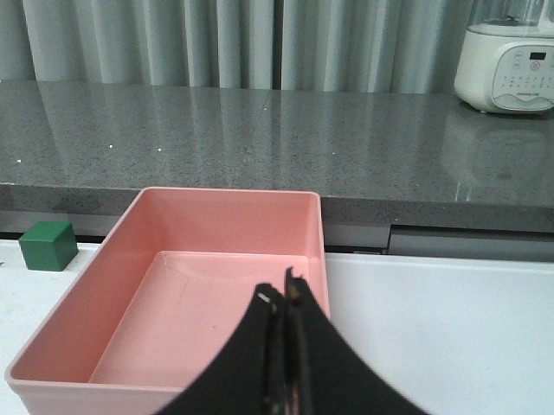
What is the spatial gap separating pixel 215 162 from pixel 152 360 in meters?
0.336

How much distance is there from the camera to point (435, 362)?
45.3 cm

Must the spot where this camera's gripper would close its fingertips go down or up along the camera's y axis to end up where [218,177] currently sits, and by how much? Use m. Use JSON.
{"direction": "up", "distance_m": 0.062}

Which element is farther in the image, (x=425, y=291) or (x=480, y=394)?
(x=425, y=291)

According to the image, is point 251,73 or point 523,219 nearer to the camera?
point 523,219

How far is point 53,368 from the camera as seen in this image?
35.9cm

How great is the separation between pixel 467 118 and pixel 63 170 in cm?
80.3

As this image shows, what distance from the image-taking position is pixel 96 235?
643mm

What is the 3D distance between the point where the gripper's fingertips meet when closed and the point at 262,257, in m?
0.496

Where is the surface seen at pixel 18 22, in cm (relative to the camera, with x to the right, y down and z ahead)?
(-69.0, -47.4, 115.9)

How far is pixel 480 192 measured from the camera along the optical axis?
609 mm

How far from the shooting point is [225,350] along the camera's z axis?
0.267 ft

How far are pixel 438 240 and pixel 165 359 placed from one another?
0.407 metres

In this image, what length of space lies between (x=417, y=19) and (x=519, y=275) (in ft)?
2.460

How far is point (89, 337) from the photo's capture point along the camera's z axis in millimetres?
419

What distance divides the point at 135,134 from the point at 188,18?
1.481ft

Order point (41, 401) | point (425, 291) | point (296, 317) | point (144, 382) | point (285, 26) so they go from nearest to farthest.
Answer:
1. point (296, 317)
2. point (41, 401)
3. point (144, 382)
4. point (425, 291)
5. point (285, 26)

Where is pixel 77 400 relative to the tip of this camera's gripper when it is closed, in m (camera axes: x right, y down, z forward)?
(-0.144, 0.114, 0.191)

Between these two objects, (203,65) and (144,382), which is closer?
(144,382)

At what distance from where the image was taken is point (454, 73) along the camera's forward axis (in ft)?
3.702

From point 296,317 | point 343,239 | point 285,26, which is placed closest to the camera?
point 296,317

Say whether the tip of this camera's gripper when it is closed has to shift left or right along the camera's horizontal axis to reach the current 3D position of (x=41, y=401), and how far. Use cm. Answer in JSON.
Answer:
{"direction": "left", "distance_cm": 17.2}

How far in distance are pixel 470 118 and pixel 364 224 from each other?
483 mm

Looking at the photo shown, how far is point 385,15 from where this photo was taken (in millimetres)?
1059

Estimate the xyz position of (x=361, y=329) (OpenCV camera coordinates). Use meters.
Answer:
(0.100, 0.152, 0.492)

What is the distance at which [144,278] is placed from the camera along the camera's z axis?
55.9 cm

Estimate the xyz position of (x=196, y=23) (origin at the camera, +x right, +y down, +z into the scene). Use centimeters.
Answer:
(-20.2, -44.9, 110.7)
